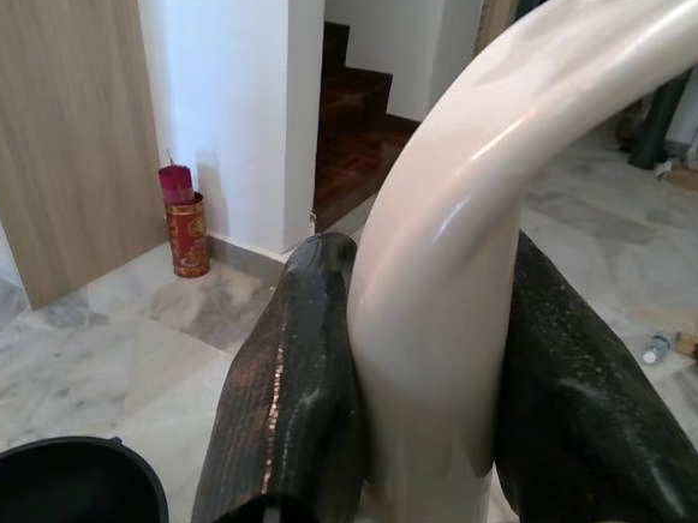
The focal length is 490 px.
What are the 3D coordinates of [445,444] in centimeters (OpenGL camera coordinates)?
(1.3, -2.4, -6.5)

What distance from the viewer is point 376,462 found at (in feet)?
0.222

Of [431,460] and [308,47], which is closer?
[431,460]

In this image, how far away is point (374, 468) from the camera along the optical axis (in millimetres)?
68

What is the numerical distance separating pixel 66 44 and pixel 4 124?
0.704 ft

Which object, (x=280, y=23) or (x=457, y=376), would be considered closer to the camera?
(x=457, y=376)

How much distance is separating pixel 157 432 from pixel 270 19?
85.9cm

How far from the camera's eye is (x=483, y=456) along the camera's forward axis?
0.069 m

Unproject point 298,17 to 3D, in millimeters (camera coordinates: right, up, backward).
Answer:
(-105, 514, -1014)

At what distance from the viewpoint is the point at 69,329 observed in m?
1.151

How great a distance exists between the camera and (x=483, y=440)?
2.62 inches

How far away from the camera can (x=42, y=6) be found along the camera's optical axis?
98.3 cm

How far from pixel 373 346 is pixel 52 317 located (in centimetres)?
133.4

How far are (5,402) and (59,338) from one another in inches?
7.18

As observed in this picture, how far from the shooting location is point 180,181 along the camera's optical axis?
121.0cm

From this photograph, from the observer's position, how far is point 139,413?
0.967m

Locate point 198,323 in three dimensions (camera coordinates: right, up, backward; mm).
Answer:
(-366, -151, -1193)

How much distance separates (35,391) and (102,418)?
0.169m

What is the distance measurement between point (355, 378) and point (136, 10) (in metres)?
1.351

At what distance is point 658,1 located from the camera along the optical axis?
76 mm

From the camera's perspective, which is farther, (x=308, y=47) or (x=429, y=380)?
(x=308, y=47)
